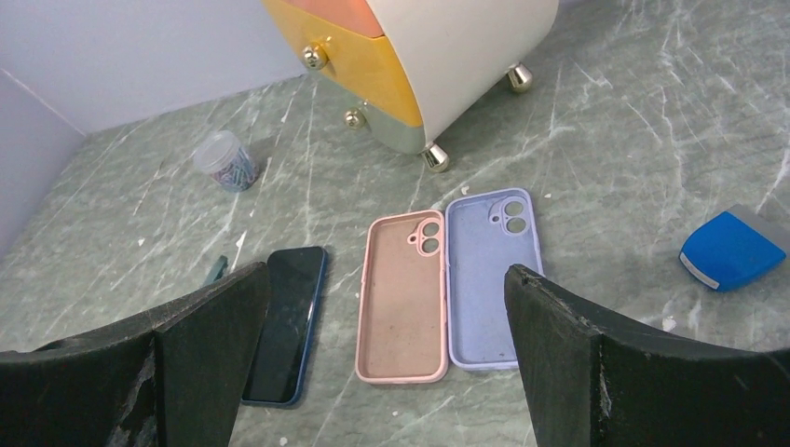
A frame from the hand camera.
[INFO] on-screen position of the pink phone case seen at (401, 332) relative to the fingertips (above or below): below
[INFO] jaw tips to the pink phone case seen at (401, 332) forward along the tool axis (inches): 2.5
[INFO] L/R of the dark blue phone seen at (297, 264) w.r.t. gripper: left
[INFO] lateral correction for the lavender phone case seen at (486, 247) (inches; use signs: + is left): -3.0
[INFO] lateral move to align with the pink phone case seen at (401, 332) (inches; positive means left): -0.2
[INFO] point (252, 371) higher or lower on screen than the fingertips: lower
